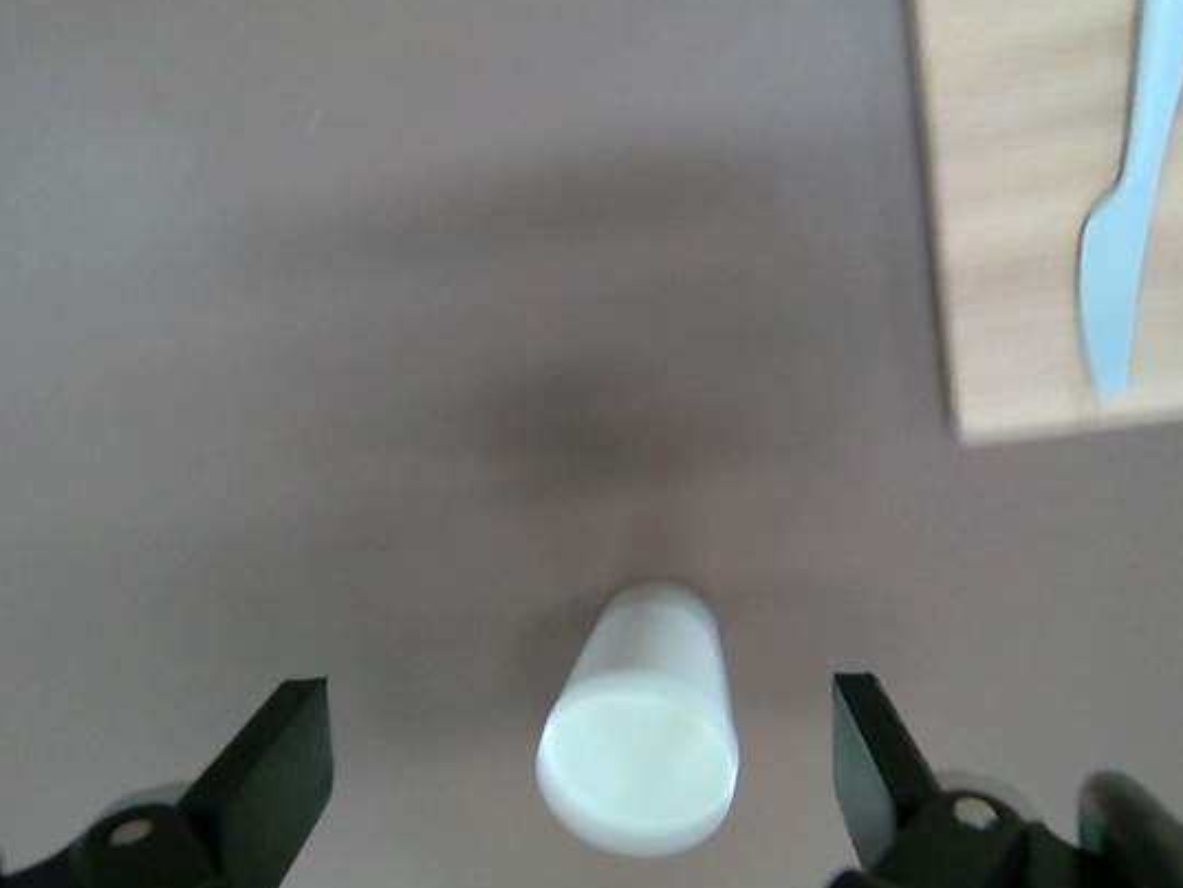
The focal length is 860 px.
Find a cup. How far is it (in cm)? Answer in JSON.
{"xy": [668, 770], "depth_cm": 32.4}
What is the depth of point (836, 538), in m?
0.377
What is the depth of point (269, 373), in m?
0.383
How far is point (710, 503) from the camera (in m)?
0.379
